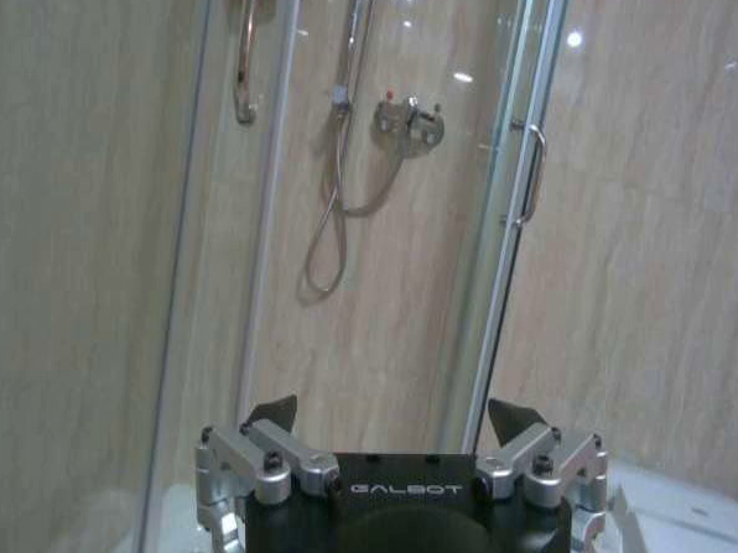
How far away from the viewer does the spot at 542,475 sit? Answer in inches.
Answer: 5.3 inches
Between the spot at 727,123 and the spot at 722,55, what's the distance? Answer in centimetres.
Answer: 14.3 centimetres
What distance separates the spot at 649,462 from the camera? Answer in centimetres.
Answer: 122.7 centimetres
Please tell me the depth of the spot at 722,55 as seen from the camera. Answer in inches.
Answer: 44.4 inches
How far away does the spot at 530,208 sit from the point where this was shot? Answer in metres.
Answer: 0.806 metres
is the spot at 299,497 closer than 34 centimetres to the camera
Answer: yes
